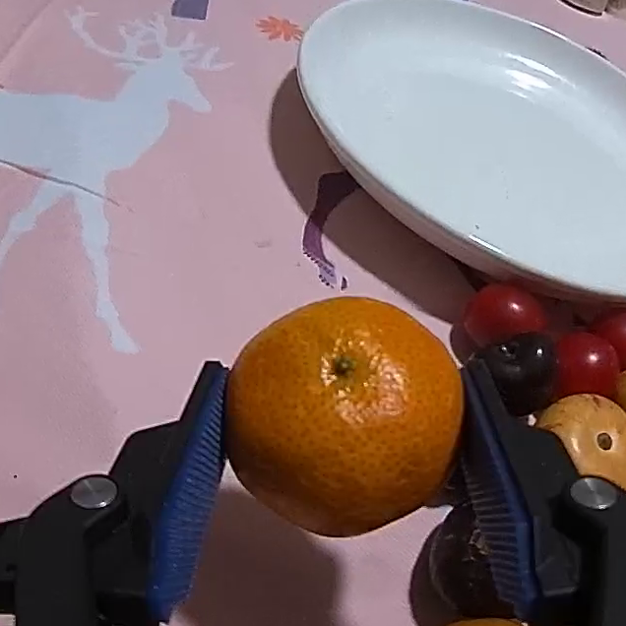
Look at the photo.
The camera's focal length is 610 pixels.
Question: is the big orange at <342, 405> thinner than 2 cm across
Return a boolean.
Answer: false

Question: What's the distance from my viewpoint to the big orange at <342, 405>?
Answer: 9.5 cm

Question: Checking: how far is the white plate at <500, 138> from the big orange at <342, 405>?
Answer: 26.6 cm

